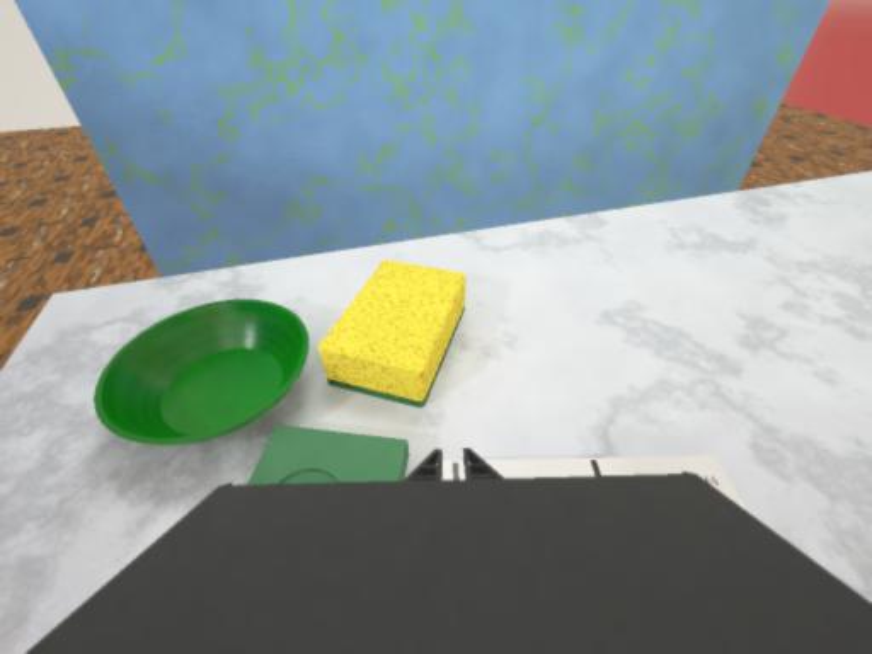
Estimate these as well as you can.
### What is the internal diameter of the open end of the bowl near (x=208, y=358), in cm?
11.7

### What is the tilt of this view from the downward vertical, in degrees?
49

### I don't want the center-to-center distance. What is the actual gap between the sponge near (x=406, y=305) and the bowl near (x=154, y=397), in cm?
0.7

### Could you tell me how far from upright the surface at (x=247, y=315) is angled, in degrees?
34

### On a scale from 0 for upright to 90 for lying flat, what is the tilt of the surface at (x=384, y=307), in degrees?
90

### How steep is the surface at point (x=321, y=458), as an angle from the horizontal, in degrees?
1

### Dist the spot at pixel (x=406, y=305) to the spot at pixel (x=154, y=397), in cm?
17.5

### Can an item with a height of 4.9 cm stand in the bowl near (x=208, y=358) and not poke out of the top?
No

